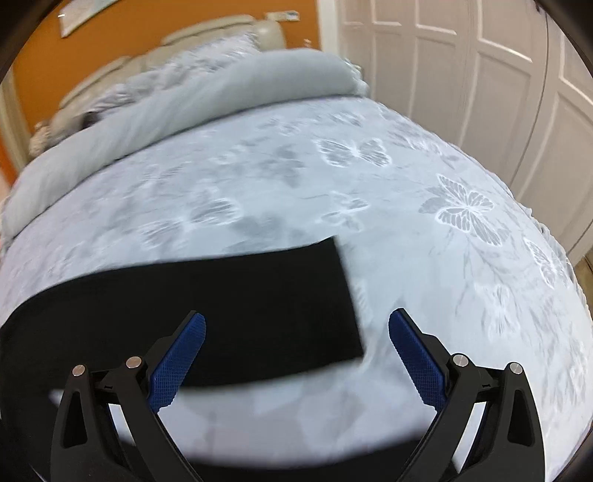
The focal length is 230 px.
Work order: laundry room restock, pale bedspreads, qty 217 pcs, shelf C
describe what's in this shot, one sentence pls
A gripper with blue pads hangs over a bed with a pale butterfly-patterned cover and black clothing on it, with a rolled grey duvet, an orange wall and white panelled doors behind.
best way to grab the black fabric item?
Pinch a loose edge and lift slowly so you don't catch the cover underneath.
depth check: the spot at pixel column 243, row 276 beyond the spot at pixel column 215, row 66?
nope
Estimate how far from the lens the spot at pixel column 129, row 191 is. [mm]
368 millimetres.
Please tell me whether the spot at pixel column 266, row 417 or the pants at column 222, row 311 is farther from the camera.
The pants at column 222, row 311, it's more distant.
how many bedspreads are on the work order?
217 pcs
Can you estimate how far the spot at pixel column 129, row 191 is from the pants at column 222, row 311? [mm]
roughly 373 millimetres
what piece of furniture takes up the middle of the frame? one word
Bed
